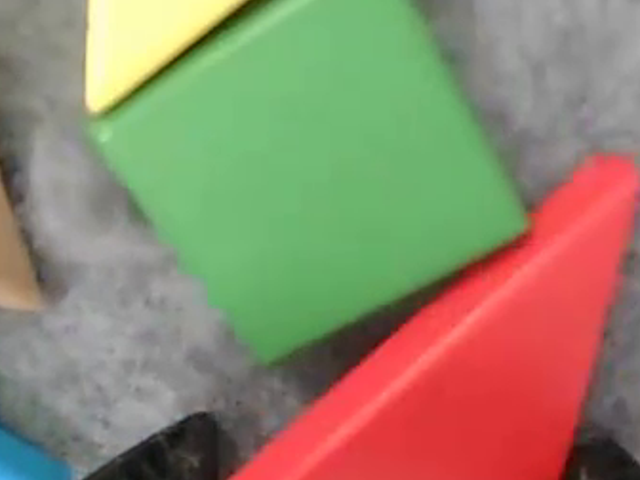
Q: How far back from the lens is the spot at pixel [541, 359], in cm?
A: 11.0 cm
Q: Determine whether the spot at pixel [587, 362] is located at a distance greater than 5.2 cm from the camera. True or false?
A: true
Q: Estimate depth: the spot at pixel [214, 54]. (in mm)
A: 94 mm
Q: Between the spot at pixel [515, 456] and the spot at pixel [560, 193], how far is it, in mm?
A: 35 mm
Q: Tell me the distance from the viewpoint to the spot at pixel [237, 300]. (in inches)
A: 4.2 in
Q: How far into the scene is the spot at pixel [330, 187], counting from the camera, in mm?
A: 101 mm
